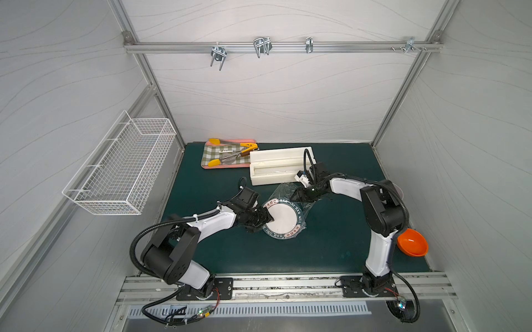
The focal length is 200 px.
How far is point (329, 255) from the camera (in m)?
0.83
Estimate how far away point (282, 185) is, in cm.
103.5
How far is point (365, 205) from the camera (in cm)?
55.3
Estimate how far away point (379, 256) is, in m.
0.60
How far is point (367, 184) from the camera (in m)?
0.59
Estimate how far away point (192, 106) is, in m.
1.04
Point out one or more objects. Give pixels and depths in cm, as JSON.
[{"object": "white slotted vent strip", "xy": [364, 307], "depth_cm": 71.3}, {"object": "yellow handled tongs", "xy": [245, 148], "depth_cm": 116.7}, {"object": "pink tray checkered cloth", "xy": [227, 154], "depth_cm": 117.3}, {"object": "white wire basket", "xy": [116, 178], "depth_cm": 68.0}]
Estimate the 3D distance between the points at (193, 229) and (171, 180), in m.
0.74
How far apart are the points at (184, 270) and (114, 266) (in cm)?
44.9
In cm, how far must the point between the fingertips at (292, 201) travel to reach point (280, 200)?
5.7
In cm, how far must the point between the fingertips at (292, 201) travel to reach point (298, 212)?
6.1
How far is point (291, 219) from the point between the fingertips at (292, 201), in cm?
9.0
